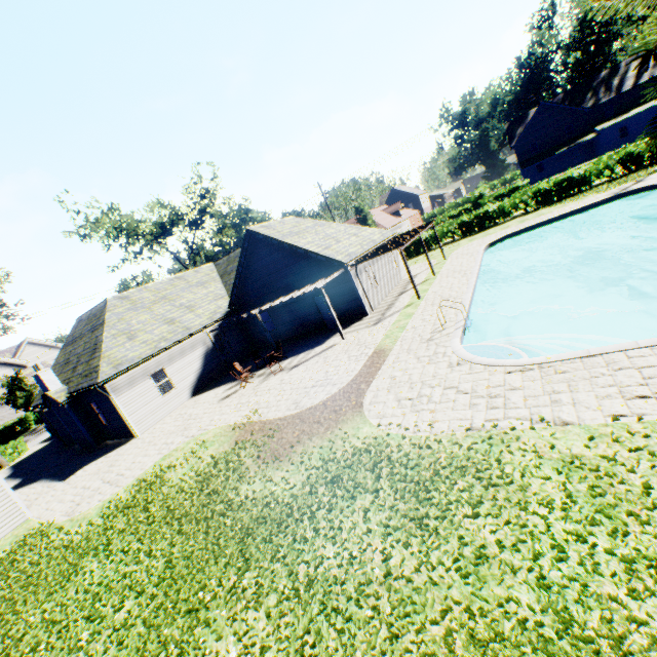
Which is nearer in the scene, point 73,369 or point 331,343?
point 331,343

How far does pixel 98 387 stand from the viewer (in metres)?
16.0

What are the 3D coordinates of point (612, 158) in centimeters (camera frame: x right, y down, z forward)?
(2245, -1344, 2598)

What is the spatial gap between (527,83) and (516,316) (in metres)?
70.7

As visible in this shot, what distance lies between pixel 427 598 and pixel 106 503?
461 inches

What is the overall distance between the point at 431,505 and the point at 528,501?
147cm

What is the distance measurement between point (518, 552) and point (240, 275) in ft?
69.1

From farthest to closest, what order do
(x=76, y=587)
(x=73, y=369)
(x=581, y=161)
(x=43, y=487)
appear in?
(x=581, y=161) > (x=73, y=369) > (x=43, y=487) > (x=76, y=587)

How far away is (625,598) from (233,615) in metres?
5.30

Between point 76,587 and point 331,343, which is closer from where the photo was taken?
point 76,587

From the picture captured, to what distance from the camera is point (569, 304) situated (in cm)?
1550

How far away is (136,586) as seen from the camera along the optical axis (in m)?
6.86

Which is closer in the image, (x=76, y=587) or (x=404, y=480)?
(x=404, y=480)

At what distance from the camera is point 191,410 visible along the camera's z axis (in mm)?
17578

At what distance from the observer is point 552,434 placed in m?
5.84

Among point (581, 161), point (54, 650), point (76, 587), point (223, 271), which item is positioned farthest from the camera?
point (581, 161)

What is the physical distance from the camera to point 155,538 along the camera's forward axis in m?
8.09

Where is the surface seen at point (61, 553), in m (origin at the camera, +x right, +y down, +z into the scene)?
(-7.61, 6.41, 9.35)

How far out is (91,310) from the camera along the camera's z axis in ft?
77.8

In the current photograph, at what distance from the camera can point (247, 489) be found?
8.36 metres

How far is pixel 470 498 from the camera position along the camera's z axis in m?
5.36

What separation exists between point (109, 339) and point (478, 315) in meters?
20.1

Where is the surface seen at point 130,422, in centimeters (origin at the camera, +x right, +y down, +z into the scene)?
(-1025, 487, 1703)
